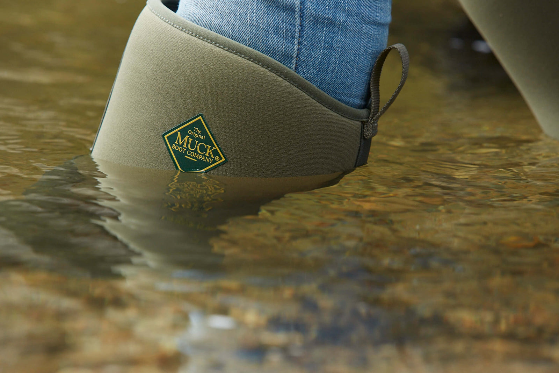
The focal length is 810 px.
Question: the grey pull loop how wide
Measure in mm.
Answer: about 18 mm

Question: Roughly how long would you say the grey pull loop is, in mm?
Answer: about 64 mm

Question: Estimate the camera's range to the logo patch. Measure in mm.
Answer: about 480 mm

Question: What distance separates the grey pull loop from the camera, in mm?
Answer: about 520 mm

